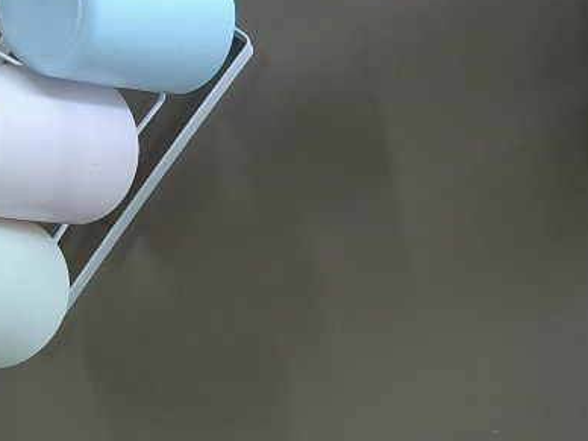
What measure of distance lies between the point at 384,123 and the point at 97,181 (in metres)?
0.179

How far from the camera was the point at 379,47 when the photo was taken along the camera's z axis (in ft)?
1.425

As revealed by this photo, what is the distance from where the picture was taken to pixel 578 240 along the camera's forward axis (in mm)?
402

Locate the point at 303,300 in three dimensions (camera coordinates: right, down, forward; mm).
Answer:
(6, 47, 414)

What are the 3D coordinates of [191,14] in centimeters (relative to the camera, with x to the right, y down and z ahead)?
(-4.5, -9.1, 31.9)

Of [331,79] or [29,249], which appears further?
[331,79]

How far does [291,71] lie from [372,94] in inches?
2.02

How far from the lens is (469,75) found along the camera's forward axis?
425mm

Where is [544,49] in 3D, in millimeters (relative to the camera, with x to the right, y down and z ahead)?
(152, -104, 423)

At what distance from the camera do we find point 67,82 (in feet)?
1.033

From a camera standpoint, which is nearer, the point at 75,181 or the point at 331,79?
the point at 75,181

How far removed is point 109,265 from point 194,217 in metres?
0.058

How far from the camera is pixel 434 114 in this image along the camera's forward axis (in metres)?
0.424

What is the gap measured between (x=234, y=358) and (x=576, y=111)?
25.1cm

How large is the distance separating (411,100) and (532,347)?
163 mm

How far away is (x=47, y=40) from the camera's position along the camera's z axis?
0.951 ft

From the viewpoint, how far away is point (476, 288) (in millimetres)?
404

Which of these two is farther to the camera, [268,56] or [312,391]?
[268,56]

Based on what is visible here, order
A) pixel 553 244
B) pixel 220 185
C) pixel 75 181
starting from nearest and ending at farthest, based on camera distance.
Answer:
pixel 75 181 → pixel 553 244 → pixel 220 185

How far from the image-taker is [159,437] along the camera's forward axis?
1.344 feet

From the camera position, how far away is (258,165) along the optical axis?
43.0cm

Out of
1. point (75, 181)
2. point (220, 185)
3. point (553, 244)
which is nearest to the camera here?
point (75, 181)

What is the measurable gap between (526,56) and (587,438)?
0.227 meters
